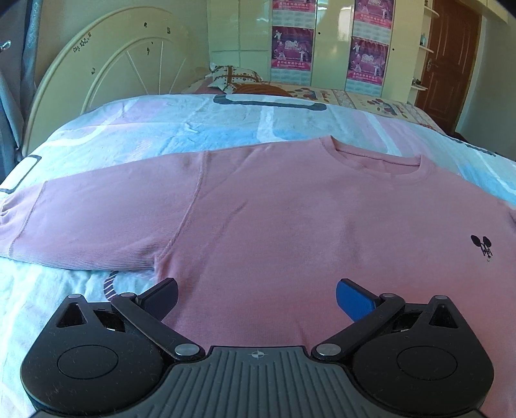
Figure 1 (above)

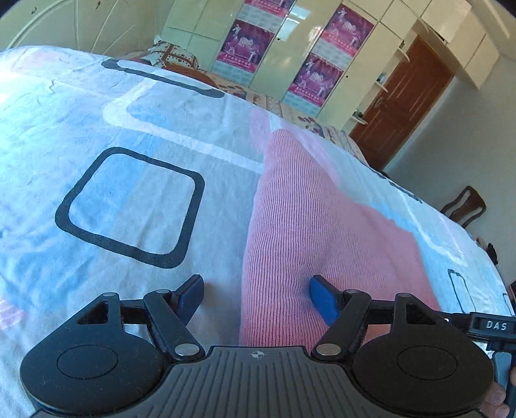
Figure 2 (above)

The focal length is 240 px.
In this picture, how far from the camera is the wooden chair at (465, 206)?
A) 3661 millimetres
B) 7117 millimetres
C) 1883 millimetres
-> C
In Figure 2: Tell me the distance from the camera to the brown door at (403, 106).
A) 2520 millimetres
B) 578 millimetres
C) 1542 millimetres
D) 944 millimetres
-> A
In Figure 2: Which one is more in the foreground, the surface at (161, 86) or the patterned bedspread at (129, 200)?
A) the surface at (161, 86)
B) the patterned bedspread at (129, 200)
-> B
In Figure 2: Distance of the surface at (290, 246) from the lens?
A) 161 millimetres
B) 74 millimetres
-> A
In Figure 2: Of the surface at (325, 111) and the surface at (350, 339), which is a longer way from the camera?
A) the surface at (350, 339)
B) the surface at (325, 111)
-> B
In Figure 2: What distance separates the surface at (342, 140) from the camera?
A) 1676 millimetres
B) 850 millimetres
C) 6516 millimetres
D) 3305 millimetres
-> A
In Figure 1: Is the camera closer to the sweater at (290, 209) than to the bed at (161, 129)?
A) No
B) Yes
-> B
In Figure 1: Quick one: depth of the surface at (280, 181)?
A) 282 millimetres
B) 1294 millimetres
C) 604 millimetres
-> A
